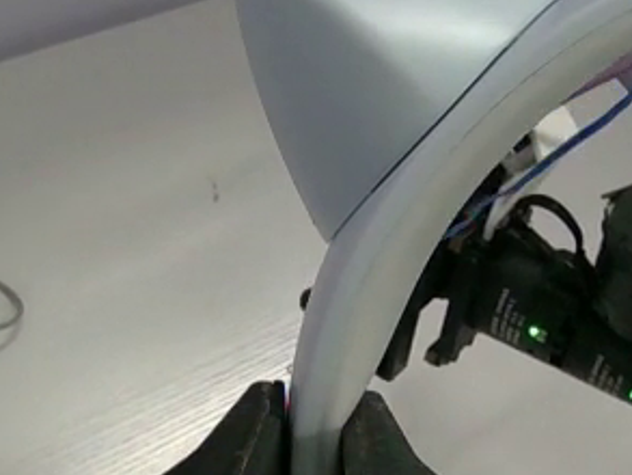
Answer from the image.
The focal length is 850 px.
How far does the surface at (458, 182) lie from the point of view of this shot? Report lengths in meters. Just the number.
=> 0.115
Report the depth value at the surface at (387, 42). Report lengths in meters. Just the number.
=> 0.116
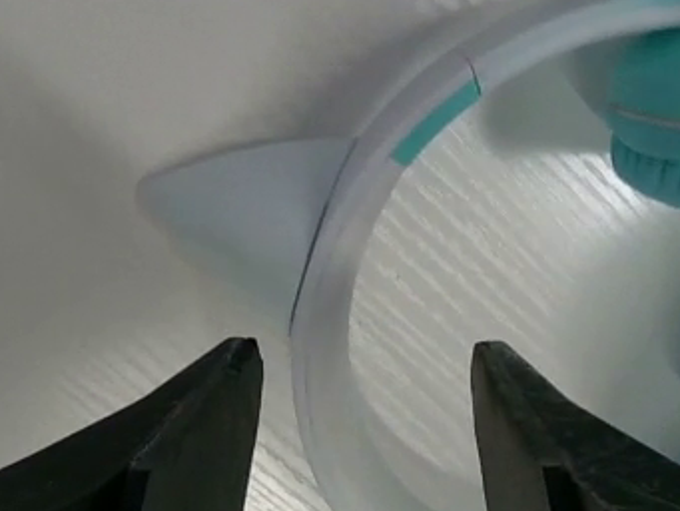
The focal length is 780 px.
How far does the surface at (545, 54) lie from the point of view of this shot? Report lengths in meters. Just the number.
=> 0.150
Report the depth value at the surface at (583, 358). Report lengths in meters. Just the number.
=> 0.218
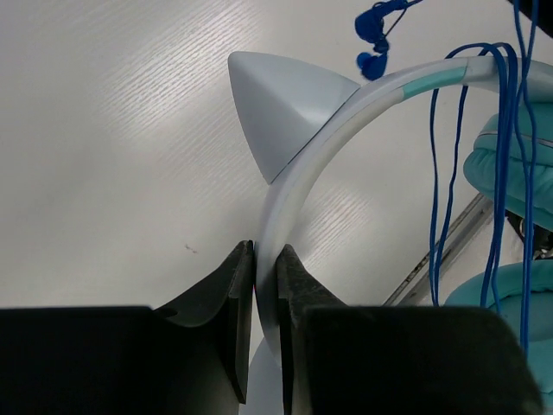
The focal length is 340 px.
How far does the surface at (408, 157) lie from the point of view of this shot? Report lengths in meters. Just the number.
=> 0.372
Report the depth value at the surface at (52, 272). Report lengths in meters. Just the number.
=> 0.270
